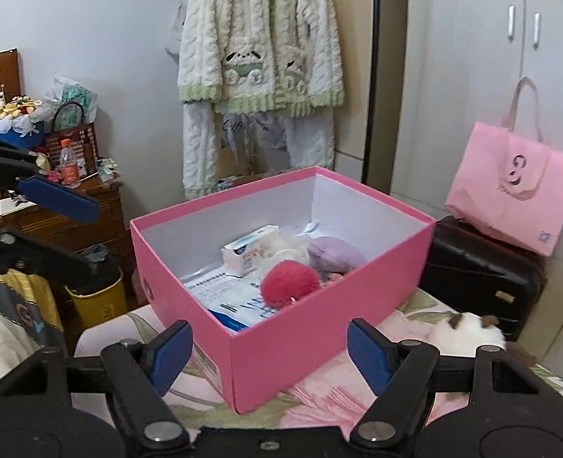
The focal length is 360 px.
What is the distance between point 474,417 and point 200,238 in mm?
402

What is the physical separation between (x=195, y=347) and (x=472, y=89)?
941 millimetres

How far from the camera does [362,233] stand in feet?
1.592

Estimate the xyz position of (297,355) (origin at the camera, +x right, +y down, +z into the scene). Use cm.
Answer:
(1.4, 10.8, 29.8)

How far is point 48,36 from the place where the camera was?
104.9cm

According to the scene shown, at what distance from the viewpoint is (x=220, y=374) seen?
270mm

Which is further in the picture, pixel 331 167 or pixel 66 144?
pixel 331 167

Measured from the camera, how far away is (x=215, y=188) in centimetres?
119.3

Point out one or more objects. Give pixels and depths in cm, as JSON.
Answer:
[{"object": "cream knitted cardigan", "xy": [261, 33], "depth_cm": 96.1}, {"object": "dark suitcase", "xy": [481, 270], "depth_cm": 77.0}]

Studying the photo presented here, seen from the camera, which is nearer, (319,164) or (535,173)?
(535,173)

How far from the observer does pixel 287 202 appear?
50.9 cm

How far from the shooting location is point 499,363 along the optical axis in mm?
75

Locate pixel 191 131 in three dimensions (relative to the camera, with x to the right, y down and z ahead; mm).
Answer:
(-276, -305, 1069)

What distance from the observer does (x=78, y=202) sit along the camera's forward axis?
199mm

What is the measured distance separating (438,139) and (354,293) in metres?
0.820

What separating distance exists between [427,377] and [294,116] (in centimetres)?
115.3

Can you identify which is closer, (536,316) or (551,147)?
(551,147)

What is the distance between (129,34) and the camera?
1.257m
